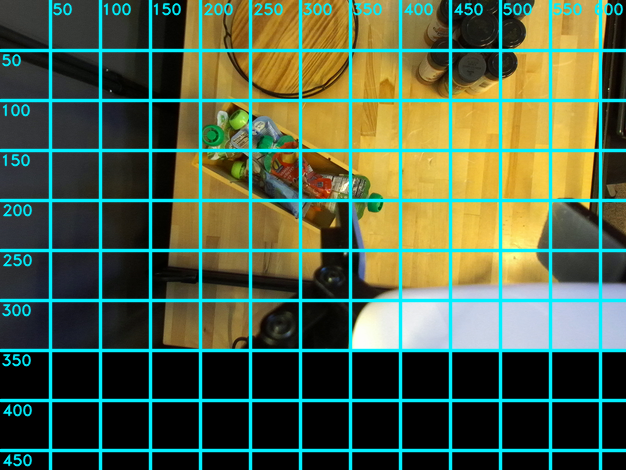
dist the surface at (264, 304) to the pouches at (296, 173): 28.6 centimeters
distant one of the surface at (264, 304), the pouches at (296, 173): the surface at (264, 304)
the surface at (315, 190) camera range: 55.1 centimeters
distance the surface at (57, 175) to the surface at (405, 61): 64.9 centimeters
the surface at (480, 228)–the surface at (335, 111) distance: 34.2 centimeters
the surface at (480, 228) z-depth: 62.5 centimeters
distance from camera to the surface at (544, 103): 61.2 centimeters
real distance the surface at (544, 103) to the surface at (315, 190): 44.2 centimeters
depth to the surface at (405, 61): 63.4 centimeters
